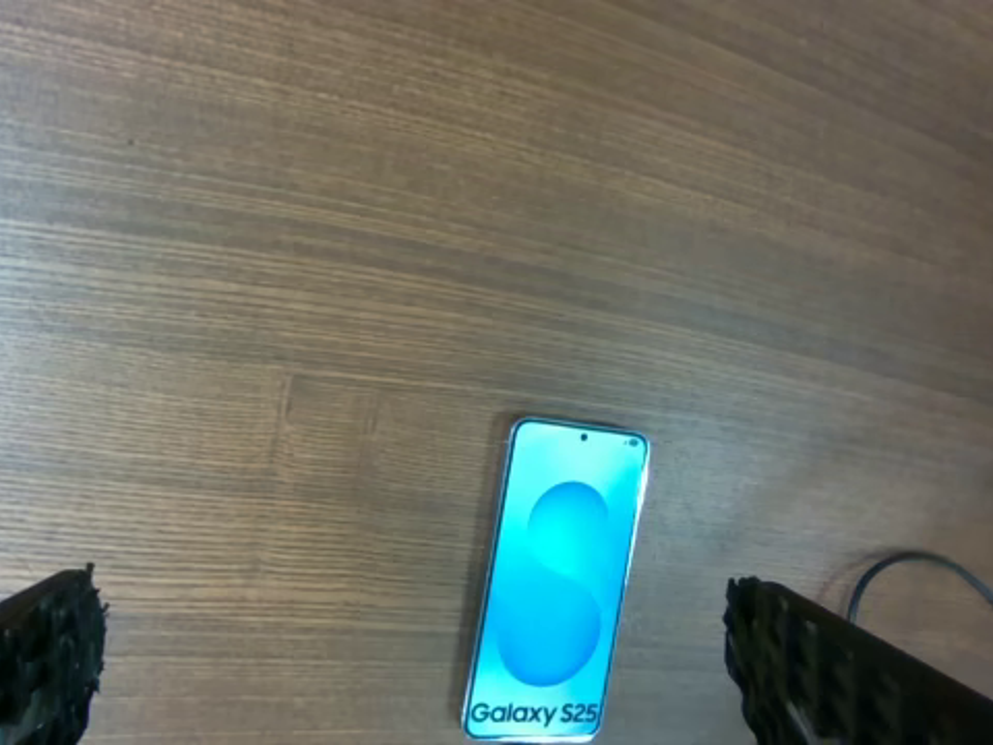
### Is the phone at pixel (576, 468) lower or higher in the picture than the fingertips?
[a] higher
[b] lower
a

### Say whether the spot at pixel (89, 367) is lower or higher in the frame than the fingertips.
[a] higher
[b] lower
a

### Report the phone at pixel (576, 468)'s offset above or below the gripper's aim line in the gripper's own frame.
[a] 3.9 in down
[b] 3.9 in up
a

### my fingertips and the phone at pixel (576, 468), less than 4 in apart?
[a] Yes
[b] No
b

